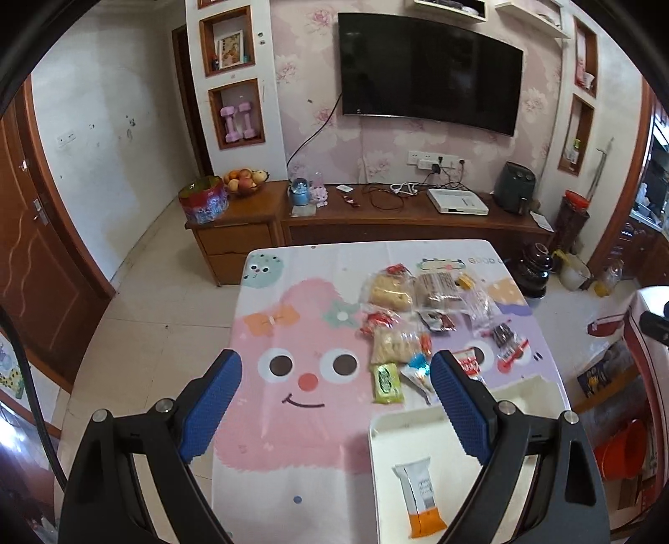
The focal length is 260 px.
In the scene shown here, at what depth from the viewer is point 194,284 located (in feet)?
4.980

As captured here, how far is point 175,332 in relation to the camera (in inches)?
49.85

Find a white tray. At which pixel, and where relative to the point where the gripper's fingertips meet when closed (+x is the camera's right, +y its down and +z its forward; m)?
[372, 427], offset (0.051, 0.146, 0.157)

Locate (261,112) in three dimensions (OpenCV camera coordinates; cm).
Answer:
(-37.8, -91.1, 111.6)

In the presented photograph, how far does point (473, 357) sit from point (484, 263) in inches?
11.72

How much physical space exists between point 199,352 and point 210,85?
143.2 cm

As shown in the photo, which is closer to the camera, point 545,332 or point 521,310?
point 521,310

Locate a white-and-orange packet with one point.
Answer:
(420,498)

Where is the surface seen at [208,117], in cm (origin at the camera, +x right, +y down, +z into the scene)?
(-69.4, -92.5, 109.3)

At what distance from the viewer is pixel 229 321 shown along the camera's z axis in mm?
1310

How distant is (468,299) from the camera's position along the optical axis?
0.475m

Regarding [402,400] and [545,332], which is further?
[545,332]

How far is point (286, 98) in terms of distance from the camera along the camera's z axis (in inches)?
44.94

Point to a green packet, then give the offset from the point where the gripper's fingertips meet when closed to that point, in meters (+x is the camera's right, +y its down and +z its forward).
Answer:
(386,383), offset (0.087, 0.124, 0.254)

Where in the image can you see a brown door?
(32,260)

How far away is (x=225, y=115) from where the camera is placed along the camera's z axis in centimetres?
112.4

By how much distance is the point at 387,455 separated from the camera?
31.5 cm

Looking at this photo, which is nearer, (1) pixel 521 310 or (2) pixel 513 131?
(1) pixel 521 310

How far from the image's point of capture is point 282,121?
49.15 inches

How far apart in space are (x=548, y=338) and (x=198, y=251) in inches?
96.20

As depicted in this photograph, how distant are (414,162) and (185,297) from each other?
65.47 inches

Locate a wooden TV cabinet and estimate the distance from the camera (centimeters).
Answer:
[376,217], 127.6 centimeters

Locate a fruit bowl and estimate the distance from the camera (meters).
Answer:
(244, 181), 1.197 meters
